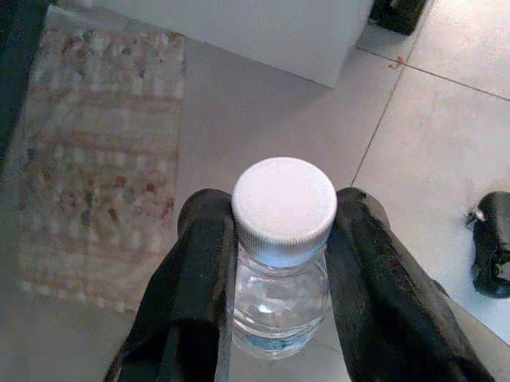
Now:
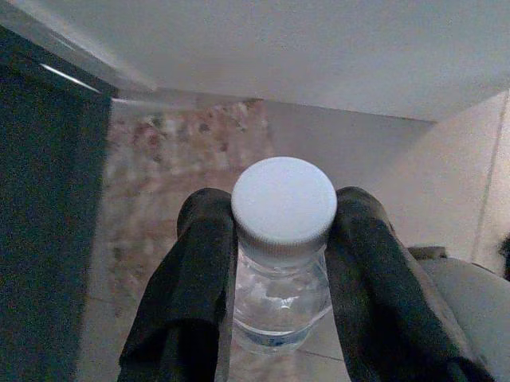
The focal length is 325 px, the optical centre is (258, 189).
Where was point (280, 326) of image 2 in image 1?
moved
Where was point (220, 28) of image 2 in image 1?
out of view
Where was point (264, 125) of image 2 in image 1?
[180, 60]
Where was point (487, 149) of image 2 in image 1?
[369, 121]
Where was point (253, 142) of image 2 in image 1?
[168, 73]
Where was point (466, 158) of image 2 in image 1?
[349, 126]
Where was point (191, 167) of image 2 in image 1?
[110, 86]
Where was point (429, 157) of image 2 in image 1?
[318, 119]
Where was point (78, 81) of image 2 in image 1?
out of view
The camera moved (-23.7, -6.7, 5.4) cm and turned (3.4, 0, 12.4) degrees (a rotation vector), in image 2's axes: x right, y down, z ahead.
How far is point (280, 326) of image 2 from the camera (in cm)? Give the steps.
Match in image 1: it moved, so can't triangulate
Depth by eye ≈ 12.1 cm
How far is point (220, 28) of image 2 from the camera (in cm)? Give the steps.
Match in image 1: out of view, so can't triangulate
Depth by eye ≈ 38.2 cm
